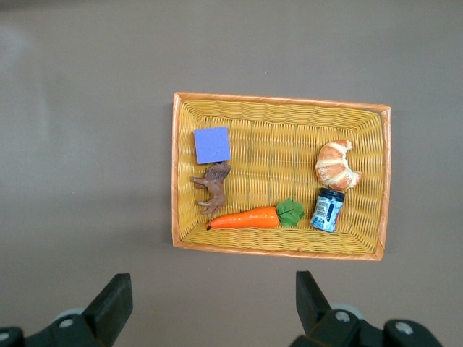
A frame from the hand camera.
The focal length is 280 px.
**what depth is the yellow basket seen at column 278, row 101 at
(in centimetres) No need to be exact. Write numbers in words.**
forty-nine centimetres

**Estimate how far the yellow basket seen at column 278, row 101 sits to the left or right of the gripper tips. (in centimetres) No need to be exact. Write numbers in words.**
nine centimetres to the right

